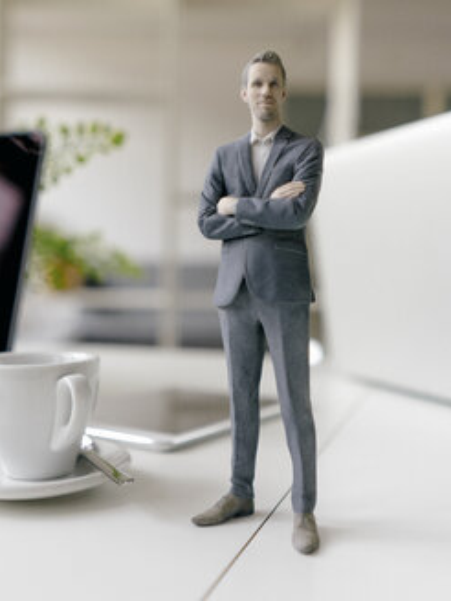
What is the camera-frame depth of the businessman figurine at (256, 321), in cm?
37.9
